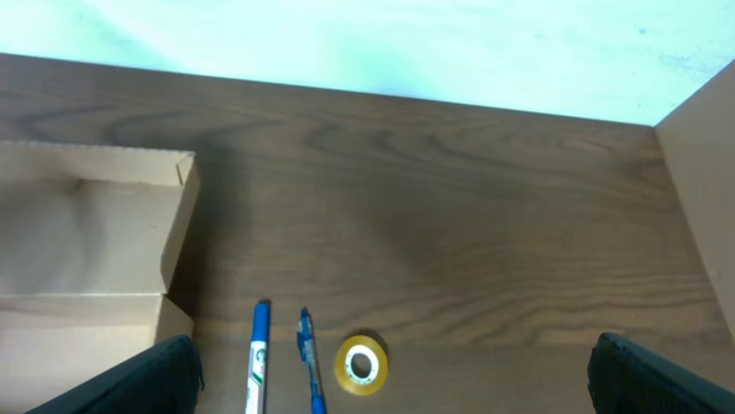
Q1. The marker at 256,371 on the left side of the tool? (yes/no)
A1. Yes

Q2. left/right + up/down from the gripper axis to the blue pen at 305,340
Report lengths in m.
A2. left: 0.092, down: 0.217

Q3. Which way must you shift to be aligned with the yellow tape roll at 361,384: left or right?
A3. left

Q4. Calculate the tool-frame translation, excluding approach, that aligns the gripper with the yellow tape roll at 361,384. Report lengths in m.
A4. left: 0.032, down: 0.243

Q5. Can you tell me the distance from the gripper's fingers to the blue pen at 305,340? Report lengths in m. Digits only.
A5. 0.348

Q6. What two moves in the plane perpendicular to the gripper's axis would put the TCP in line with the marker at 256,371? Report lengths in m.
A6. left: 0.134, down: 0.224

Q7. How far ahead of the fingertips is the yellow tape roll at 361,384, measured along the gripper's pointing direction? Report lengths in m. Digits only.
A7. 0.223

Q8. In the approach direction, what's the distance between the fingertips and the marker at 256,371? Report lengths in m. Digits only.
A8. 0.220

